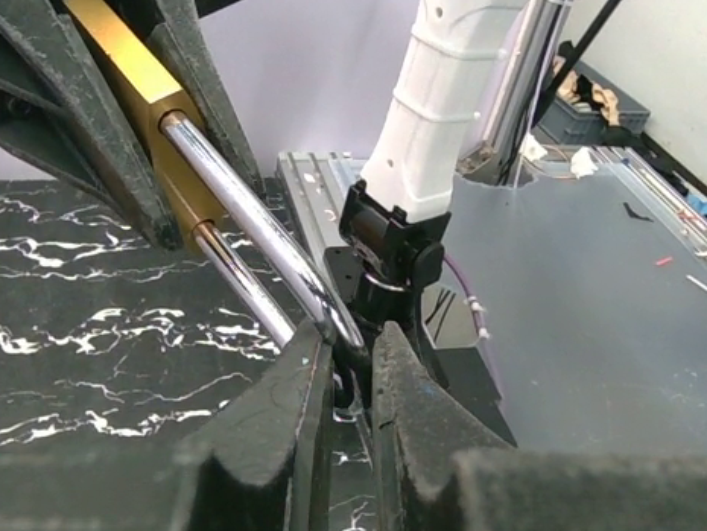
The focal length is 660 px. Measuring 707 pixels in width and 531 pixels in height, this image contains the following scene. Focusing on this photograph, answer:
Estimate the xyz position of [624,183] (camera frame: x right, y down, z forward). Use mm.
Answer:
(399, -121, 958)

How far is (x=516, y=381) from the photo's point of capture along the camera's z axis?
2.022ft

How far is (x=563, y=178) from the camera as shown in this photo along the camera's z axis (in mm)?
935

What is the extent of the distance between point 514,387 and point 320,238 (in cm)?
26.1

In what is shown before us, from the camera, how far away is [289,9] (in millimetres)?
711

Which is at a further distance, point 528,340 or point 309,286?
point 528,340

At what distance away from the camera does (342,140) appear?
2.792ft

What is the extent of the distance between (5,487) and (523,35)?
0.84 m

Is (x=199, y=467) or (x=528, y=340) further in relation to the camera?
(x=528, y=340)

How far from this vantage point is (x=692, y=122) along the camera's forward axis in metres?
2.65

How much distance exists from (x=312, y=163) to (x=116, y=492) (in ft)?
2.68

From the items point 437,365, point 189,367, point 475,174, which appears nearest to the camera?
point 189,367

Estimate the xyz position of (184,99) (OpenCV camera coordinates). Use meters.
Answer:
(-0.036, -0.036, 0.141)

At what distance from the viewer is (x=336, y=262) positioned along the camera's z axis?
2.223 ft

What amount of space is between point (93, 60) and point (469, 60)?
352 millimetres

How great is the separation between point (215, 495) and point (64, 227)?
690 mm

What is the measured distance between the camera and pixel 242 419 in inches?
3.51

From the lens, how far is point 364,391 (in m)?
0.12

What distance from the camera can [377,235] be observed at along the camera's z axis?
1.780 feet

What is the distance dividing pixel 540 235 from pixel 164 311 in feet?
1.52

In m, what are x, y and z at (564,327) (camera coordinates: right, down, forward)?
(0.222, 0.065, 0.687)

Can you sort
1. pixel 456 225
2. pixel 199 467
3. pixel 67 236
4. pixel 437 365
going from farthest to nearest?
1. pixel 456 225
2. pixel 67 236
3. pixel 437 365
4. pixel 199 467
